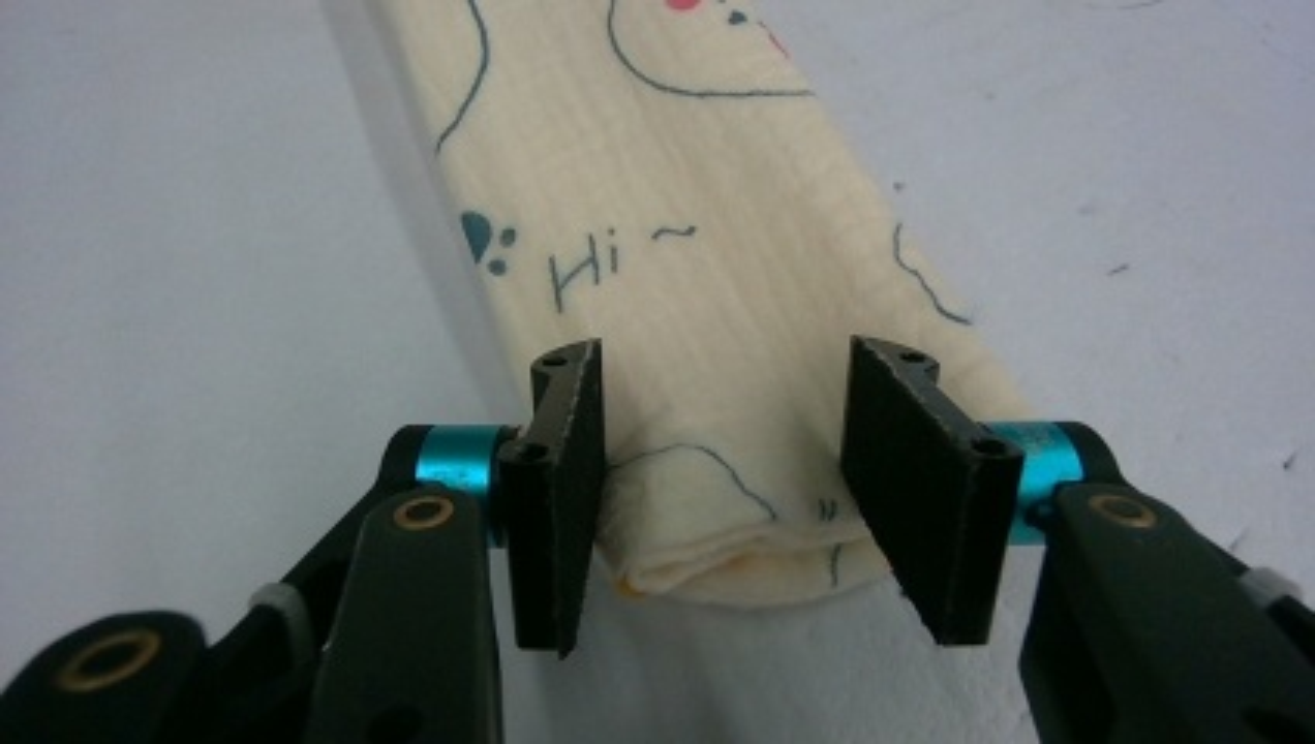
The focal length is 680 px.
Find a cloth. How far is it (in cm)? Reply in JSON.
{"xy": [683, 234], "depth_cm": 11.8}
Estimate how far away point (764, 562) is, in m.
0.090
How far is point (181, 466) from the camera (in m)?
0.115
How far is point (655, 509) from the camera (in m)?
0.091
